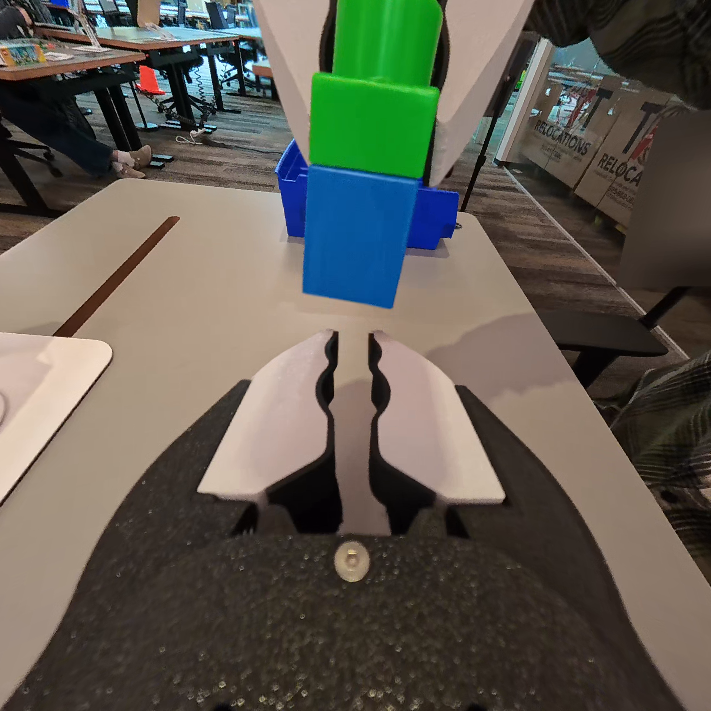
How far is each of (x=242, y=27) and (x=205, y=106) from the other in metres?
1.958

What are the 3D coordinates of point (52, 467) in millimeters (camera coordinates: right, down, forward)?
(-240, 88, 236)

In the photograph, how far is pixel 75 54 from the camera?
1768 mm

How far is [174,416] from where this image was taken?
0.905 feet

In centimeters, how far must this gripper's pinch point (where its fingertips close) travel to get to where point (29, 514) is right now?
27.3

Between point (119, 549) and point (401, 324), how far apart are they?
1.192 feet

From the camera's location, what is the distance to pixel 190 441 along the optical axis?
0.242 feet

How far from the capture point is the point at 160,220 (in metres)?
0.516

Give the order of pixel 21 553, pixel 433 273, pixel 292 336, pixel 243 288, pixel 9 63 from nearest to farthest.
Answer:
pixel 21 553 → pixel 292 336 → pixel 243 288 → pixel 433 273 → pixel 9 63

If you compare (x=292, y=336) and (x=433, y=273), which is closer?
(x=292, y=336)

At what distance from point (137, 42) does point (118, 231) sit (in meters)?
2.880

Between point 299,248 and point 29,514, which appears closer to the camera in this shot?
point 29,514

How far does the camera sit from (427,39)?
0.241 feet

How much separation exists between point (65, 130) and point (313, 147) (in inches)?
124.31

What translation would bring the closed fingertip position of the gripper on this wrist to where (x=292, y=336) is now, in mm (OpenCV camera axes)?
(-75, -13, 215)

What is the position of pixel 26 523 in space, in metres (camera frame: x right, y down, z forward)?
(-0.231, 0.118, 0.210)

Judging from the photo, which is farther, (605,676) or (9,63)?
(9,63)

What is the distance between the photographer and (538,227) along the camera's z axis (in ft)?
8.278

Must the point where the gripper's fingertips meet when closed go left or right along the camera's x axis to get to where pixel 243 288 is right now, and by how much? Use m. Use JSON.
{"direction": "left", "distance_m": 0.154}

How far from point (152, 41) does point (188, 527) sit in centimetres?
359.6

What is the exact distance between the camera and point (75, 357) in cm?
30.4

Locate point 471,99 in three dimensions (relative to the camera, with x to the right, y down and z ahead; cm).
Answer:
(3.5, -7.8, 9.1)

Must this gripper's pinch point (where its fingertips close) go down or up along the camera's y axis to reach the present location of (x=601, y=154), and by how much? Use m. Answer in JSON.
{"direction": "up", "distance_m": 1.669}

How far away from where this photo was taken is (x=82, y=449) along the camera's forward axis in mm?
248

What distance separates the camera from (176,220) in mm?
521

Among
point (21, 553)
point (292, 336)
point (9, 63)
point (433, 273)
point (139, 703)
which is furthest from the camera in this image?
point (9, 63)

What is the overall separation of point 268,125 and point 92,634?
4.967 meters
